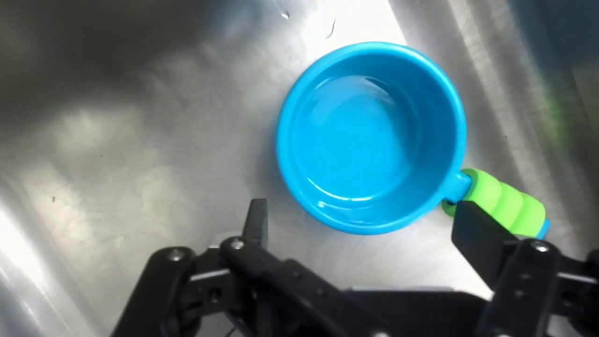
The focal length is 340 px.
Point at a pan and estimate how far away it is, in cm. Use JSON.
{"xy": [362, 136], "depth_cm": 24.4}
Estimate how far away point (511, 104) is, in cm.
24.8
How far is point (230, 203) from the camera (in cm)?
24.4
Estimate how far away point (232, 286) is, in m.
0.115
